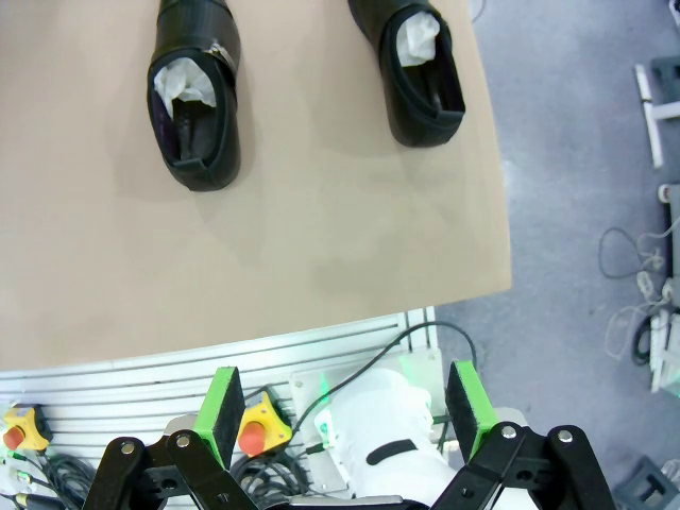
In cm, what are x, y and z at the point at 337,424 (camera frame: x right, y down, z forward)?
(-0.4, 22.5, 50.9)

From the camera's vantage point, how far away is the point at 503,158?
4.407ft

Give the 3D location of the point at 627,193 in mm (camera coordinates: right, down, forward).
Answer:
(1331, -323, 1419)

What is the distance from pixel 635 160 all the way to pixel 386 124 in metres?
1.714

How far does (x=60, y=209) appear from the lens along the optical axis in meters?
0.377

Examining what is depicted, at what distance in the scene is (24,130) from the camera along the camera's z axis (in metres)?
0.353

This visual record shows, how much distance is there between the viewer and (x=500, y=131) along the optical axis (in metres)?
1.327

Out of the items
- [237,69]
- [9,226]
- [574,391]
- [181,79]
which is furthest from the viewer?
[574,391]

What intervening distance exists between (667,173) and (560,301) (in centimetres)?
97.3

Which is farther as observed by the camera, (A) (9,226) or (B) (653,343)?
(B) (653,343)

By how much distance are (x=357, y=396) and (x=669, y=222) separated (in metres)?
1.966

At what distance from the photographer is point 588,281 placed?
1.455 metres

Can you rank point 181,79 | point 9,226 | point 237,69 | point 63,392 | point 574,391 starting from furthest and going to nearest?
point 574,391 > point 63,392 > point 9,226 > point 237,69 > point 181,79

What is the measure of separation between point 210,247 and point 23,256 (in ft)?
0.881

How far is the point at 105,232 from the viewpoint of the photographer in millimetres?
389

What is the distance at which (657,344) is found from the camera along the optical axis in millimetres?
1547

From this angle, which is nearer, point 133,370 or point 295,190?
point 295,190

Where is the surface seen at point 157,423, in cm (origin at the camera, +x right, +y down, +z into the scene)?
(-31.2, 27.3, 57.2)

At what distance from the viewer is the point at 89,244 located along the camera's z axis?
1.275ft

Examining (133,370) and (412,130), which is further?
(133,370)

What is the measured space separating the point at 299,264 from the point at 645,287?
191.5 centimetres

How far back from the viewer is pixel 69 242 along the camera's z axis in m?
0.385

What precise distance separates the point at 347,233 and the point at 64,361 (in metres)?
0.405
